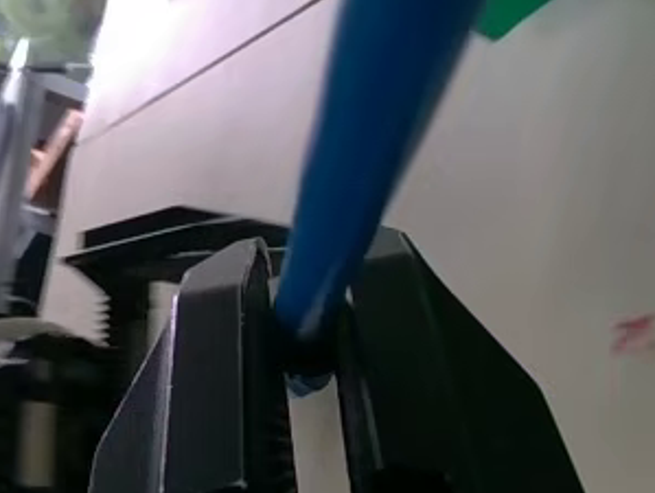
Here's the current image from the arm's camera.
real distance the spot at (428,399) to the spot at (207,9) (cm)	44
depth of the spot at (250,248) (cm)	9
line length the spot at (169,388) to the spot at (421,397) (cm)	2
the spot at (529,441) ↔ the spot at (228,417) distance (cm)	2
